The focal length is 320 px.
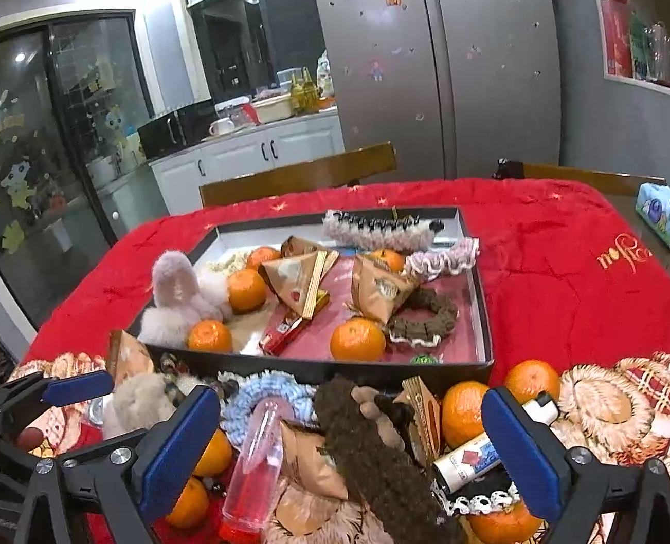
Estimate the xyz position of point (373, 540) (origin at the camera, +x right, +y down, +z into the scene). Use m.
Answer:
(0.019, 0.142, 0.123)

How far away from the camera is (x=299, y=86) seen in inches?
58.71

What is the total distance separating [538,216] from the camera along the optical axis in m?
0.35

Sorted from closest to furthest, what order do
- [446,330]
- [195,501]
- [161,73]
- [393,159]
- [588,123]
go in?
[195,501], [446,330], [393,159], [588,123], [161,73]

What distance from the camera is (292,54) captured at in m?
1.66

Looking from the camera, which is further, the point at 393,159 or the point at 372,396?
the point at 393,159

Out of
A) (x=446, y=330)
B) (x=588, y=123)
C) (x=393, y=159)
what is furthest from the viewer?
(x=588, y=123)

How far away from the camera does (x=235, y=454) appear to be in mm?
176

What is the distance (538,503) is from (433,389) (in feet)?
0.41

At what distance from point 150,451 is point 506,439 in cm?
10.8

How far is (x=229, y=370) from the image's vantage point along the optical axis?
0.22 m

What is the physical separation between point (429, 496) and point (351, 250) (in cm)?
26.5

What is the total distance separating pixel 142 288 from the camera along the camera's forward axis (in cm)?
39.5

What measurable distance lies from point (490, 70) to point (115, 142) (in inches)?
83.72

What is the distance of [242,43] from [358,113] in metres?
1.32

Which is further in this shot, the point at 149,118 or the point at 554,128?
the point at 149,118

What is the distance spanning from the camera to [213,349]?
23.1 centimetres

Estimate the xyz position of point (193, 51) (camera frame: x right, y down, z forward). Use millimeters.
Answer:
(-998, -1563, 1660)

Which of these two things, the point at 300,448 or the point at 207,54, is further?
the point at 207,54

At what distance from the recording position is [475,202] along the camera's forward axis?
407mm

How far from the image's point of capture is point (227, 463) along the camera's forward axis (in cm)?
16.6

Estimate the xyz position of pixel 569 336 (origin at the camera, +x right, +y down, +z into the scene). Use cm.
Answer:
(18.9, 4.9, 20.0)

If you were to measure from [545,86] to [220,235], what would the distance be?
1.24m
